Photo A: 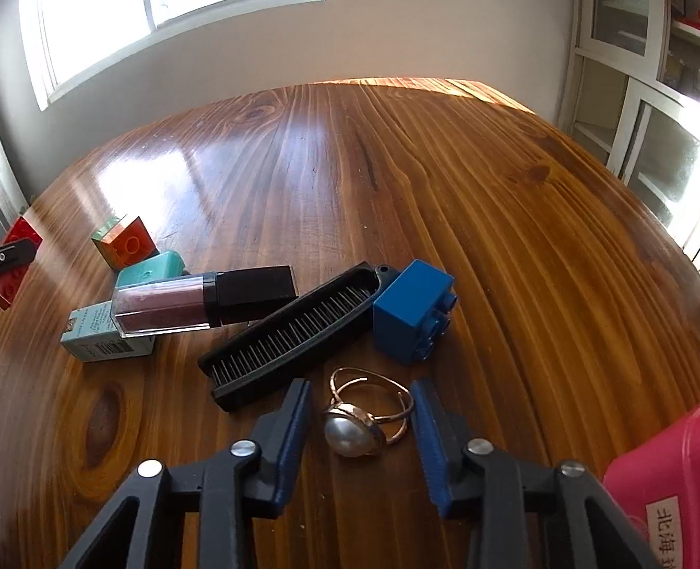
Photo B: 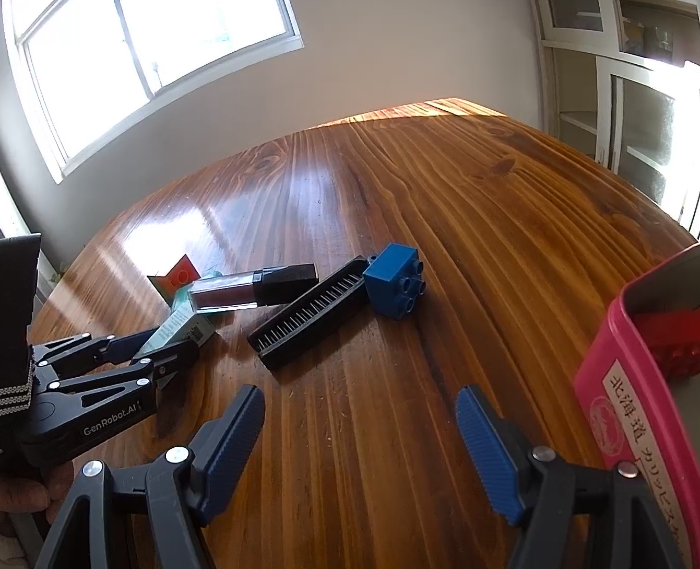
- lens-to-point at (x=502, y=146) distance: 35.8 cm
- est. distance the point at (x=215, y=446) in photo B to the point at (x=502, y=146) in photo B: 43.3 cm
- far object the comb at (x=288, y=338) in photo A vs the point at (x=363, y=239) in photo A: the point at (x=363, y=239) in photo A
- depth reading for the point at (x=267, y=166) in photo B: 50.3 cm
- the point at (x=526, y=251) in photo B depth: 20.3 cm
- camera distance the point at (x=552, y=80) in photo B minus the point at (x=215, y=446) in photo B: 90.0 cm
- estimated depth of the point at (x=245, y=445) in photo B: 8.9 cm
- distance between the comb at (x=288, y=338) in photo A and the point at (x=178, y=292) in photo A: 5.5 cm
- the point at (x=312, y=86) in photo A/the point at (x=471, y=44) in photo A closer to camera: the point at (x=312, y=86) in photo A
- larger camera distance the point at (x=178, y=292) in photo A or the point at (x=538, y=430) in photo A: the point at (x=178, y=292) in photo A
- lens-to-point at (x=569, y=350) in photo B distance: 14.0 cm
